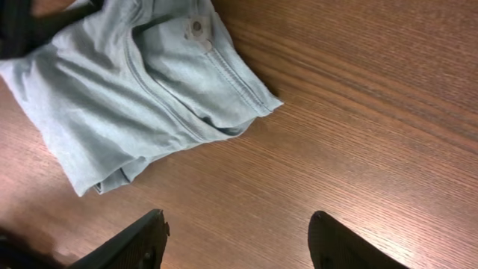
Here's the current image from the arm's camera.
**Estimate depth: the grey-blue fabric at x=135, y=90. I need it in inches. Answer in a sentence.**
Seen from the camera, the grey-blue fabric lies at a depth of 10.2 in.

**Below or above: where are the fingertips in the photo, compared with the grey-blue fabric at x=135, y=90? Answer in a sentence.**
The fingertips appear below the grey-blue fabric at x=135, y=90 in the photo.

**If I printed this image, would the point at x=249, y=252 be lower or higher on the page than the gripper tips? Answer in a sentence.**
In the image, the point at x=249, y=252 appears lower than the gripper tips.

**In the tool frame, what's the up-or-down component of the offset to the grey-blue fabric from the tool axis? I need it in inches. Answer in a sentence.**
The gripper's vertical error to the grey-blue fabric, expressed in its own frame, is 0.2 in up.

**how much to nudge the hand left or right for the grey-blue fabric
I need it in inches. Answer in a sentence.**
The off-center distance of the grey-blue fabric from the gripper centerline is 4.3 in left.

